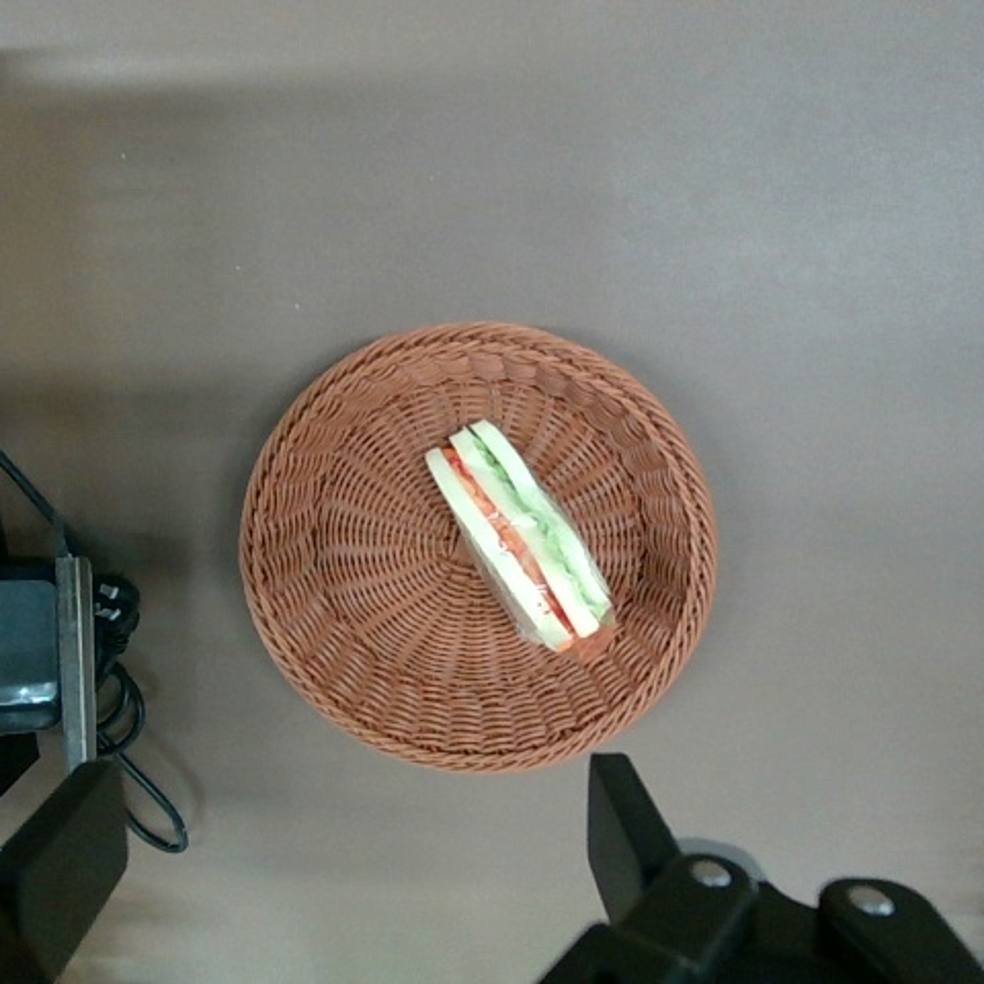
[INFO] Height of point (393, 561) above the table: 16 millimetres.
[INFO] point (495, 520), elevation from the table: 83 millimetres.
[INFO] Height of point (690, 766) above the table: 0 millimetres.
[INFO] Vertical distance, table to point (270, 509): 49 millimetres.
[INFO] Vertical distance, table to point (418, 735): 44 millimetres.
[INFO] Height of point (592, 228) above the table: 0 millimetres.
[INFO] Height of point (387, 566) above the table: 15 millimetres.
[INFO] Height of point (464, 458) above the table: 53 millimetres.
